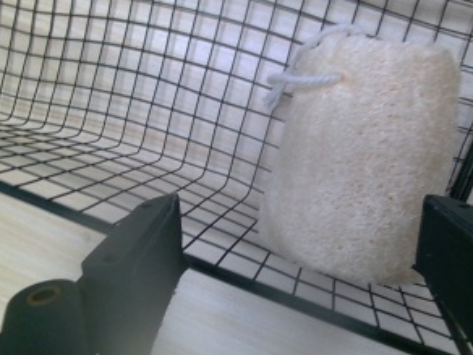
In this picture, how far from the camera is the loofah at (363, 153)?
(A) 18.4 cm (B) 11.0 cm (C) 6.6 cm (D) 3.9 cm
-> (B)
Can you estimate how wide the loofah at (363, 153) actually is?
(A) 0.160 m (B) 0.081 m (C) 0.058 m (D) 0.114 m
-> (C)
